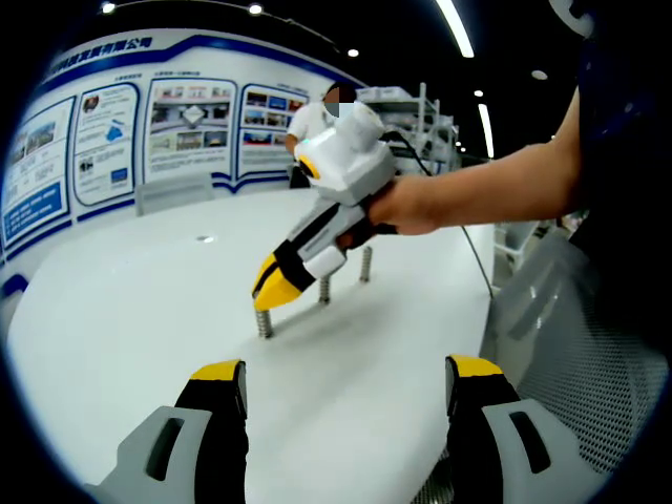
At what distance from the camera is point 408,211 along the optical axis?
18.8cm

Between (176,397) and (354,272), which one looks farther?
(354,272)

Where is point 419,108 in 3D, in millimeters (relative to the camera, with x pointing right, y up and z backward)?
(738, 1408, -1652)

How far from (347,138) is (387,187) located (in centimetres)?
5.7

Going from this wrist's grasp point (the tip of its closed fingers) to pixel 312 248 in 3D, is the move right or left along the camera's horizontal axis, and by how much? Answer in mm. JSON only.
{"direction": "left", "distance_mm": 27}

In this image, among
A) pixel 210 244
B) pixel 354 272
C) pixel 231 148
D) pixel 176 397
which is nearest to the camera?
pixel 176 397

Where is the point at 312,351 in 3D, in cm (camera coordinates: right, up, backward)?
(-3.0, -9.9, -22.2)

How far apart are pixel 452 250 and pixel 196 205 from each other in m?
1.057

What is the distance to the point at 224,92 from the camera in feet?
5.153

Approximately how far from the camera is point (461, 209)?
195 millimetres

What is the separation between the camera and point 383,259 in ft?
1.500

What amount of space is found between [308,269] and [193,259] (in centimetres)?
34.0

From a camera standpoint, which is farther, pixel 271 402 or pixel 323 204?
pixel 323 204

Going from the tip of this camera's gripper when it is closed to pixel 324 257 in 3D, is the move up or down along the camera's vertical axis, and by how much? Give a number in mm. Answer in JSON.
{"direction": "up", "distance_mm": 59}

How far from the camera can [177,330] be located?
0.688ft

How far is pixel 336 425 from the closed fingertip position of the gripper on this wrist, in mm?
83

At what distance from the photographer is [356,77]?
2.776 meters

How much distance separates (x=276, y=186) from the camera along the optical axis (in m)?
2.627

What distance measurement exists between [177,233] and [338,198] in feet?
1.858

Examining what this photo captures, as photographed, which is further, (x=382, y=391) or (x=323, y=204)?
(x=323, y=204)

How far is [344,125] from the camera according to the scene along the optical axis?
0.490 feet

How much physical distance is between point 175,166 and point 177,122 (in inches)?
17.42

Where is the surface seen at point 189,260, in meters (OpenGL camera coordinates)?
(-0.305, -0.005, -0.374)

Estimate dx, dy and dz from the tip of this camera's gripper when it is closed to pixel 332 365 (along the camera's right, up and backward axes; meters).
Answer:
(-0.012, -0.050, -0.090)

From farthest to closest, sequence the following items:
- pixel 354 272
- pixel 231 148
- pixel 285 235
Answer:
1. pixel 231 148
2. pixel 285 235
3. pixel 354 272

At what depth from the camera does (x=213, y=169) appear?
1.898 metres

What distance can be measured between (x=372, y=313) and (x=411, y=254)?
0.838 feet
